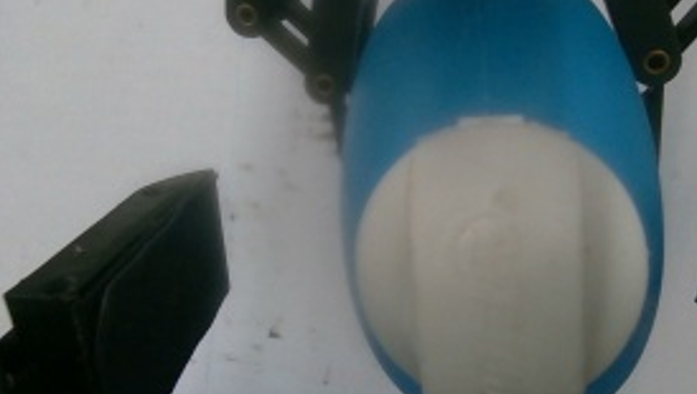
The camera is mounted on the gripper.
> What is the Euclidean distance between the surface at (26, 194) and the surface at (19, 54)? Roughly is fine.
9 centimeters
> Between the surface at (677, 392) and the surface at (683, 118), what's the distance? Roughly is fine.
15 centimeters
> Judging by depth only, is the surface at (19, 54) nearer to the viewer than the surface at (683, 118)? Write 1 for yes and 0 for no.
0
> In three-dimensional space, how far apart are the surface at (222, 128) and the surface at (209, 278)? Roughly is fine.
27 centimeters
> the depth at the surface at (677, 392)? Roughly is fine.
29 centimeters
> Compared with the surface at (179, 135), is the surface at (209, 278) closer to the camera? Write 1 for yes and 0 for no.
1
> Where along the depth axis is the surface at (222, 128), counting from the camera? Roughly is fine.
36 centimeters
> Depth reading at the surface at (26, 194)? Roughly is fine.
39 centimeters
